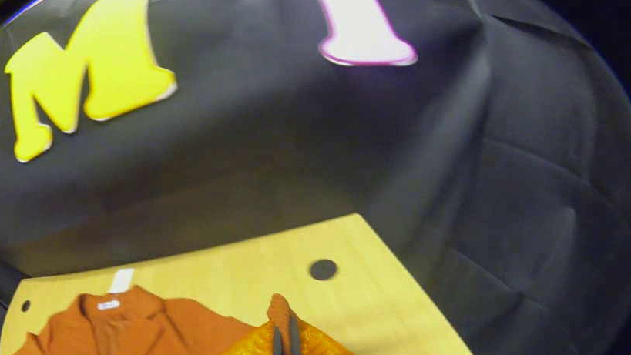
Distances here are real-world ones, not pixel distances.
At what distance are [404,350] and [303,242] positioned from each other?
0.319m

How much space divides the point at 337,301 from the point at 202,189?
1.036 feet

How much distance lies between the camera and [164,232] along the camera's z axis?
0.422m

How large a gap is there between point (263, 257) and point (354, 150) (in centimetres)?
30.0

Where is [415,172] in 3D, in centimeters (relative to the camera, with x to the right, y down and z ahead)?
(23.5, -1.9, 55.0)

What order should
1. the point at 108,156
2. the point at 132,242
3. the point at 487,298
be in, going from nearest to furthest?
the point at 108,156, the point at 132,242, the point at 487,298

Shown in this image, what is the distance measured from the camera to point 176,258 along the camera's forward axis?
1.523 ft

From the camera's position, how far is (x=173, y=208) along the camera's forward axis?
1.306 feet

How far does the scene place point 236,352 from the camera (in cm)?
8.1

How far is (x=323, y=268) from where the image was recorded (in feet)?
1.401

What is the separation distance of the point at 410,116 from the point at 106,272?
2.645 feet

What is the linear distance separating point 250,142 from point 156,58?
22.3 cm

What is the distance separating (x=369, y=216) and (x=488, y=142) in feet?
1.267

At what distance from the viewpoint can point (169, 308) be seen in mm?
313

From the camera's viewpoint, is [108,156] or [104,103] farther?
[108,156]

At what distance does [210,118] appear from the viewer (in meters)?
0.342

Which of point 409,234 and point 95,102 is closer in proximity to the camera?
point 95,102

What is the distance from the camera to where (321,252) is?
0.473 meters

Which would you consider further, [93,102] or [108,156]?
[108,156]

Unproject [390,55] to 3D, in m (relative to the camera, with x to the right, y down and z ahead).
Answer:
(0.141, -0.257, 0.389)

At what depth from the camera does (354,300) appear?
1.149 ft

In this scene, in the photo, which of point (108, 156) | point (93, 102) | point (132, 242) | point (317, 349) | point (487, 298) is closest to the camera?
point (317, 349)

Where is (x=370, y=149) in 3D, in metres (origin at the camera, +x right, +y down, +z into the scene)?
(0.109, -0.066, 0.484)
